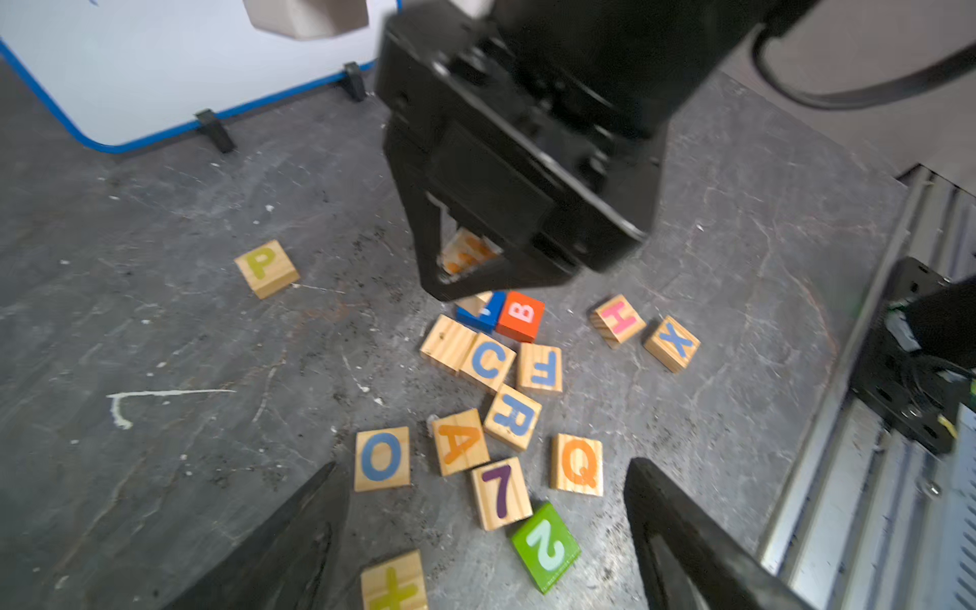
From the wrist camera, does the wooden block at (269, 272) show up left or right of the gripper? left
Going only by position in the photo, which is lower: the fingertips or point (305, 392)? The fingertips.
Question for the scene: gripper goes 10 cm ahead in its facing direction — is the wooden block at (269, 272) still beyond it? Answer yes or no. Yes.
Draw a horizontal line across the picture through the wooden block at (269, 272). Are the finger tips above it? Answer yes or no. No.
